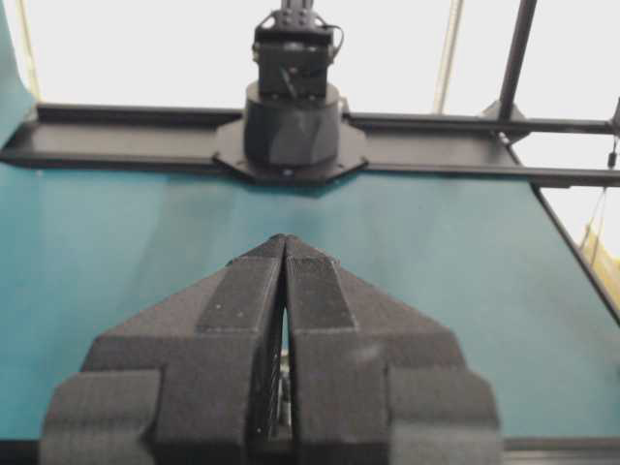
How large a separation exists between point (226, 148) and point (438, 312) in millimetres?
364

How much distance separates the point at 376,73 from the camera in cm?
159.6

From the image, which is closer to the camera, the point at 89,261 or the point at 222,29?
the point at 89,261

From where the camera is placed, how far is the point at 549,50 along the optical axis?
5.110 feet

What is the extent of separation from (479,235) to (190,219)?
299 millimetres

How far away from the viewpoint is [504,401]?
1.437 feet

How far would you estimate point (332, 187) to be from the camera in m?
0.716

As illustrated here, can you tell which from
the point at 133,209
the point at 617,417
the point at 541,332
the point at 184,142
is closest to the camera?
the point at 617,417

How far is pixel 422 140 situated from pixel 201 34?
2.849 feet

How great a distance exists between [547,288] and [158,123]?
1.884ft

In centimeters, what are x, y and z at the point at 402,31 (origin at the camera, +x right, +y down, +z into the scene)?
(26.0, -49.5, 154.5)

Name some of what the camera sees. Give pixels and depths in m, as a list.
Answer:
- black frame rail (484,145): 0.829 m

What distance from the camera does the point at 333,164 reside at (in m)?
0.739

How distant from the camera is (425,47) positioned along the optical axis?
157.2 cm

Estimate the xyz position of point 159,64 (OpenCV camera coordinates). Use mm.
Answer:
(-351, -412, 1547)

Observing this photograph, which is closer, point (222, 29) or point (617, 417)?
point (617, 417)

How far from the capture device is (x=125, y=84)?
1569 millimetres

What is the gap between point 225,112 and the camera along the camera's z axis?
88.7 centimetres
